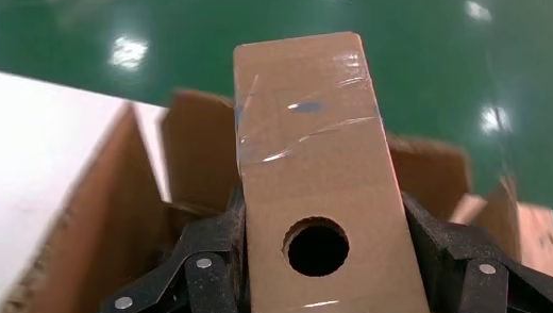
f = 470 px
please estimate depth for pixel [379, 60]
Approx. 71.7 centimeters.

Depth to pixel [371, 3], please.
Approx. 79.4 centimeters.

What's the distance from my viewpoint to pixel [96, 99]?
Approx. 62.7 centimeters.

Tell me if pixel [48, 163] is beyond 90 centimeters from the camera. Yes or no?
No.

How far away from the viewer does pixel [17, 145] sit?
Approx. 57.7 centimeters.

